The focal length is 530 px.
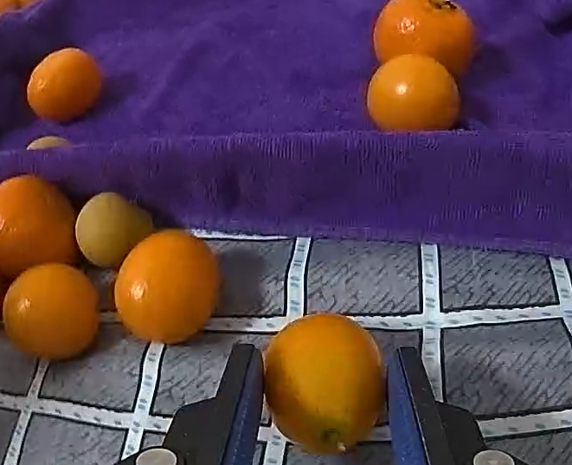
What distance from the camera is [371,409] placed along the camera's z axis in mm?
110

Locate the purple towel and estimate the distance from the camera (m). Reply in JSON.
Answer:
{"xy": [247, 54], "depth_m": 0.269}

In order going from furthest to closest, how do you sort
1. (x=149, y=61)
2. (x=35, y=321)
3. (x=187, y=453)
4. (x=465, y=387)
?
(x=149, y=61) > (x=35, y=321) > (x=465, y=387) > (x=187, y=453)

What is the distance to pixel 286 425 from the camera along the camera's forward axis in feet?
0.37

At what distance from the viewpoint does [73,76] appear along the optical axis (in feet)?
0.81

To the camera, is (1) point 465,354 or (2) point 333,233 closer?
(1) point 465,354

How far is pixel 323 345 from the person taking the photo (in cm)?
11.1

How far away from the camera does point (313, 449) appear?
0.376ft

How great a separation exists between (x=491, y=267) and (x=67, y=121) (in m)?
0.22

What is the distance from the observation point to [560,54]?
0.704ft

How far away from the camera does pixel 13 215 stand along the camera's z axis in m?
0.17

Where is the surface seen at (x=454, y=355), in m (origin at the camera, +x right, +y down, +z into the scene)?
(0.046, 0.034, 0.140)

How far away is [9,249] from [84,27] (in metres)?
0.22

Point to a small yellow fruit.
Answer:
(49, 143)

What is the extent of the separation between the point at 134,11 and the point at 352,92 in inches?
7.35

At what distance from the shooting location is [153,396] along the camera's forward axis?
15.1cm

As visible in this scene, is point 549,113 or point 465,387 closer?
point 465,387

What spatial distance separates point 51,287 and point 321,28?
19.6cm

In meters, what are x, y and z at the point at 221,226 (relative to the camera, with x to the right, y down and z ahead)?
(-0.023, -0.002, 0.188)
